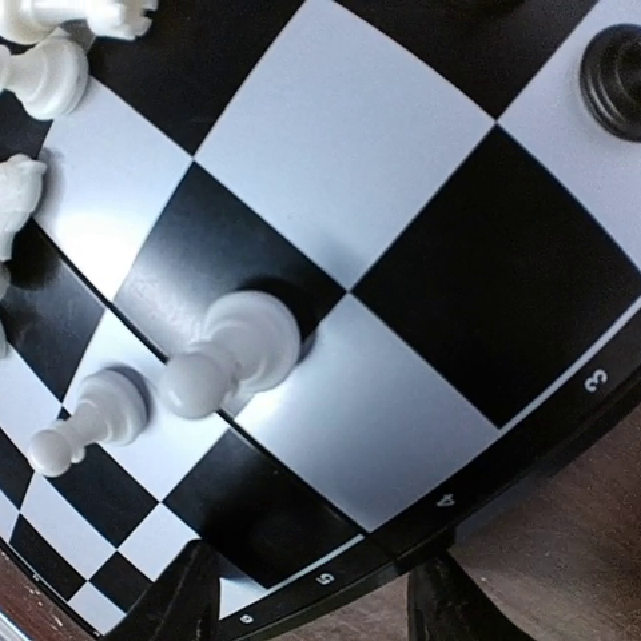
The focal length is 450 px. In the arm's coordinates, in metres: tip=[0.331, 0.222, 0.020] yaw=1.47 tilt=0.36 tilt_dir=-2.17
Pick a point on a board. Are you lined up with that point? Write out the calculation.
Board: pixel (397, 167)
Where the gripper would land: (312, 559)
Offset right in the picture: about 0.016 m
Offset up in the picture: about 0.081 m
Picture right, in the arm's axes = (cos(yaw), sin(yaw)) = (cos(1.47), sin(1.47)) = (0.101, 0.995)
Picture up, in the arm's axes = (-sin(yaw), cos(yaw)) = (-0.995, 0.101)
Move = offset right * picture right + offset up * picture up = 0.016 * (0.101, 0.995) + 0.081 * (-0.995, 0.101) = (-0.079, 0.024) m
New position = tip + move = (0.331, 0.222) + (-0.079, 0.024) = (0.252, 0.246) m
Length of the move = sqrt((-0.079)^2 + 0.024^2) = 0.083 m
Lined up (within 0.02 m)? 0.083 >= 0.02, so no
